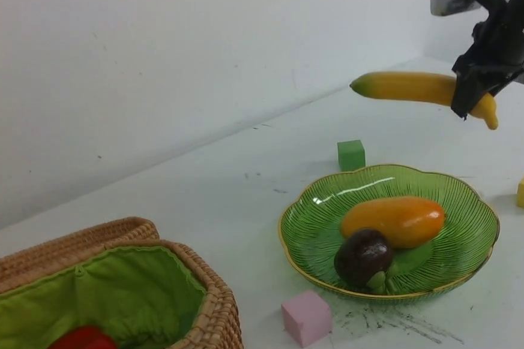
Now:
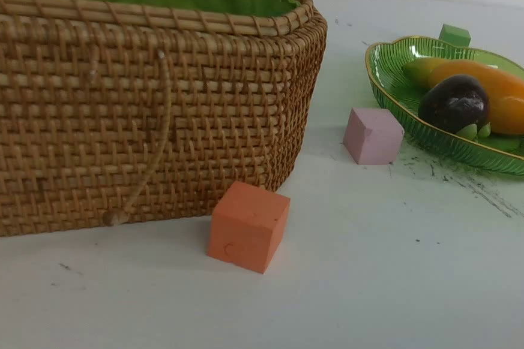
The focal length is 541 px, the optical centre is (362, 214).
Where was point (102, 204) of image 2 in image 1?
out of view
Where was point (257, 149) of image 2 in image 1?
out of view
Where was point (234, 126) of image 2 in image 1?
out of view
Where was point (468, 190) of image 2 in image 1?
[399, 328]
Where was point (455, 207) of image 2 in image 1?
out of view
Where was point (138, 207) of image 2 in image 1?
out of view
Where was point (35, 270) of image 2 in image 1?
out of view
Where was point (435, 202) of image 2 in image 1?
out of view
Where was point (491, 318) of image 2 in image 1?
out of view
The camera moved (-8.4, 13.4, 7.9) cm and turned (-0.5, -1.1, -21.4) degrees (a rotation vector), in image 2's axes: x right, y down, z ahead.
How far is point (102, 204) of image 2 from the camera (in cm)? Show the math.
Match in image 1: out of view, so can't triangulate
Depth ≈ 29.2 cm
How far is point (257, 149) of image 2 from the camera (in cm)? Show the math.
Match in image 1: out of view, so can't triangulate
Depth ≈ 31.2 cm
